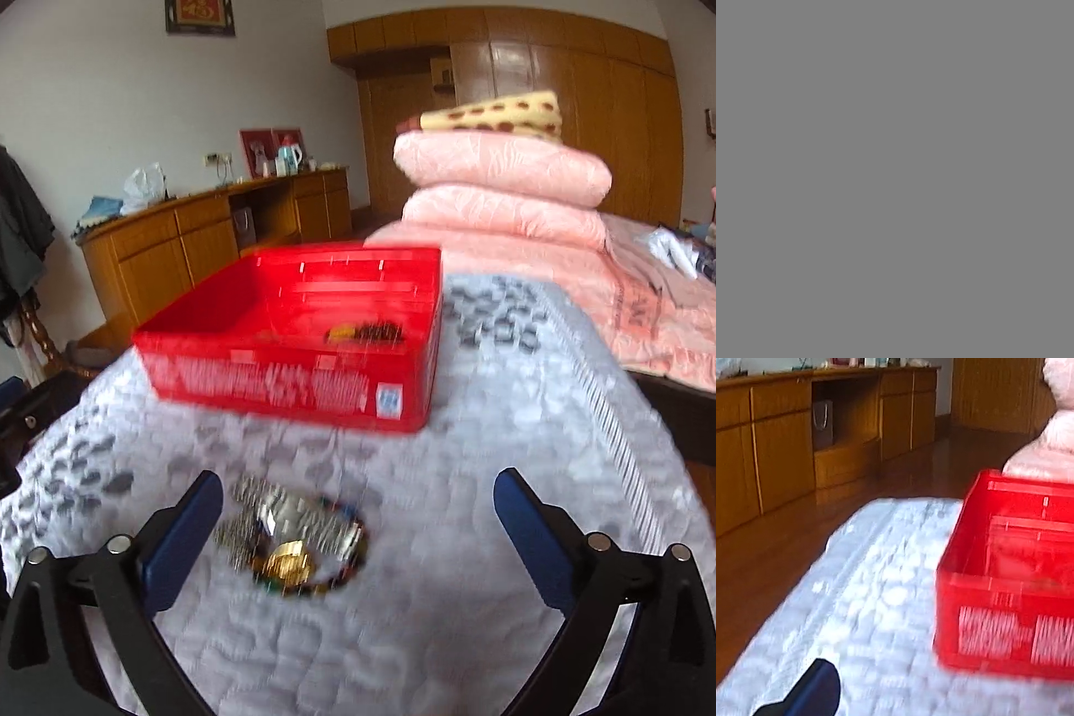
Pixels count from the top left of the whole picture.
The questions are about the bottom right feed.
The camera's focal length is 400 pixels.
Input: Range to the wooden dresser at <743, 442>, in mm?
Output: 1539 mm
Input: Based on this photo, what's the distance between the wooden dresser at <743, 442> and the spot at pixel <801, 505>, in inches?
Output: 19.3 in
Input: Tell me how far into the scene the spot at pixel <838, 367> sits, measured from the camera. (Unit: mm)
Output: 1919 mm
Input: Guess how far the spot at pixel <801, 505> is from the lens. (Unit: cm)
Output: 193.4 cm
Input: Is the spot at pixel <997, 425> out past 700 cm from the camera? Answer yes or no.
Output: No
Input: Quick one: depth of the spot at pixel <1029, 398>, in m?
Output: 3.701 m
